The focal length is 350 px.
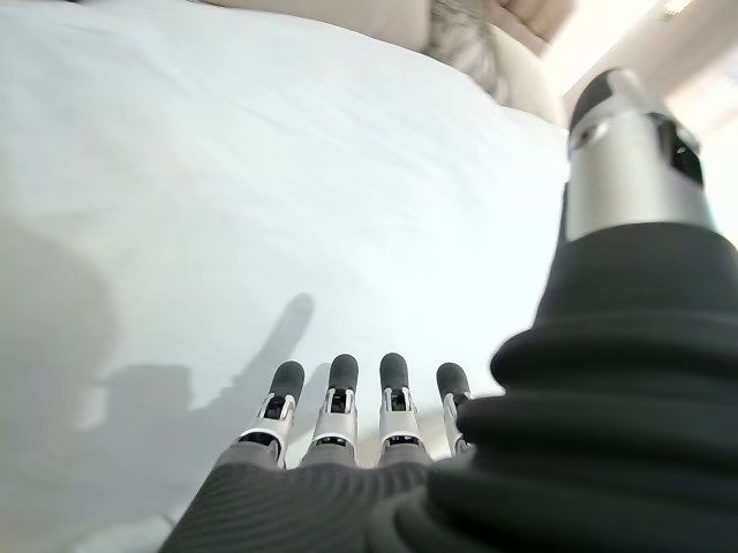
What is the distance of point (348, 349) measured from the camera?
26.9 centimetres

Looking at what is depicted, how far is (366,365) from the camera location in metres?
0.267

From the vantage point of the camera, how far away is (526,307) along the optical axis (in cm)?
36.2

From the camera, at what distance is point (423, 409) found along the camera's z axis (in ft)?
0.867
